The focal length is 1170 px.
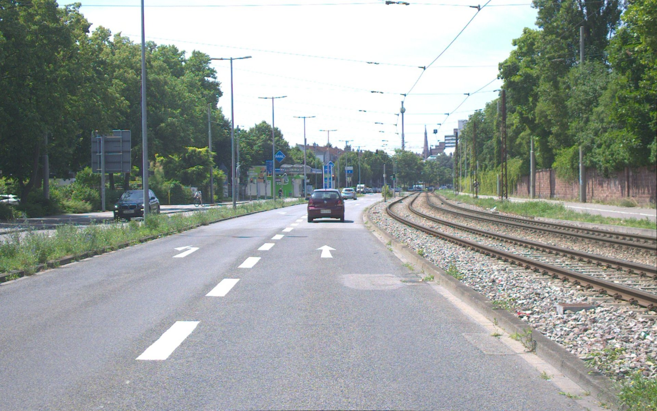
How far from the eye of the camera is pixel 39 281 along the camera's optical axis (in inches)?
755

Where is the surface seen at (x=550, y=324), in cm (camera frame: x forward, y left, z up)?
(1202, -230, -125)

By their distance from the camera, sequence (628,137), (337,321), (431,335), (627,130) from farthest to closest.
(627,130) → (628,137) → (337,321) → (431,335)

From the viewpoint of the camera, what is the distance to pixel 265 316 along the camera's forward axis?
1395 cm

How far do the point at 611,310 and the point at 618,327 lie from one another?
4.82ft

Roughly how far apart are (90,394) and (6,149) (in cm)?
5731

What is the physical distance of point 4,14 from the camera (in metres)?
59.7

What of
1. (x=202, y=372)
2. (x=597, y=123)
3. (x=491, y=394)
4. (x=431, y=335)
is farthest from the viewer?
(x=597, y=123)

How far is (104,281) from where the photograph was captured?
1937cm

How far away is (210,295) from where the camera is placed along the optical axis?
1631 cm

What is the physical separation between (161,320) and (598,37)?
205ft

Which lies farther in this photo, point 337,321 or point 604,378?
point 337,321

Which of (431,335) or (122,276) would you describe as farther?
(122,276)

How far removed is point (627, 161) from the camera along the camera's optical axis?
191 feet

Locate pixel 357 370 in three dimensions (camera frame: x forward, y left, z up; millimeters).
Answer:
(9851, -262, -1410)

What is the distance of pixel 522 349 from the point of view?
1086cm

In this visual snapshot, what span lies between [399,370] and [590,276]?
359 inches

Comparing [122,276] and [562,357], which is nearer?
[562,357]

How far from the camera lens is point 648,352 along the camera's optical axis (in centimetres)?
988

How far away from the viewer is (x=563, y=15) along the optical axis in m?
72.8

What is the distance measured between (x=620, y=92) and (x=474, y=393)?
178 ft

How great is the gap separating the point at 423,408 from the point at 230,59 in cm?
5841

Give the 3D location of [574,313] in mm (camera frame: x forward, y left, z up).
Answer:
(12687, -2686, -1208)
